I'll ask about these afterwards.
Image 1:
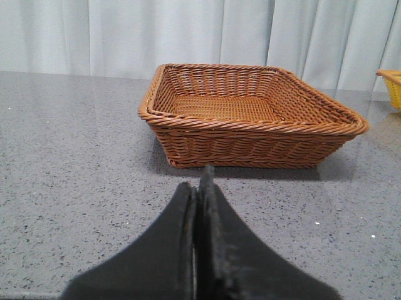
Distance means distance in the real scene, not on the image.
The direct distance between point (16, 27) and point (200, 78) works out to 46.5 cm.
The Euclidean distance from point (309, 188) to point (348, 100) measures 44.0 cm.
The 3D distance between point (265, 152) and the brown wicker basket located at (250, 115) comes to 18.5 cm.
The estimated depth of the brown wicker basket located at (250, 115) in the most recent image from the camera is 50.1 cm.
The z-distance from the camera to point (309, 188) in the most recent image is 31.9 cm.
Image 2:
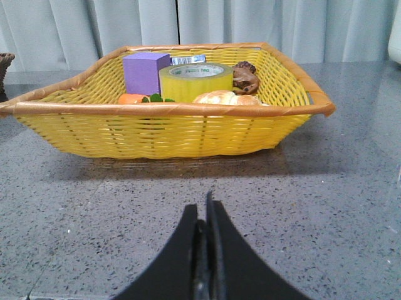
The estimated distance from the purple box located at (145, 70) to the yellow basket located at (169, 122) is 25.8 cm.
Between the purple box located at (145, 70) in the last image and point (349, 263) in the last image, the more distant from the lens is the purple box located at (145, 70) in the last image.
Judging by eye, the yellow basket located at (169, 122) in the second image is 26.4 cm from the camera.
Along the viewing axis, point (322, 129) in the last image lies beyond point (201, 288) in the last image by 30.4 cm.
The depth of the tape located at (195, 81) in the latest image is 41.4 cm.
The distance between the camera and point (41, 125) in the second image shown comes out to 27.2 cm.
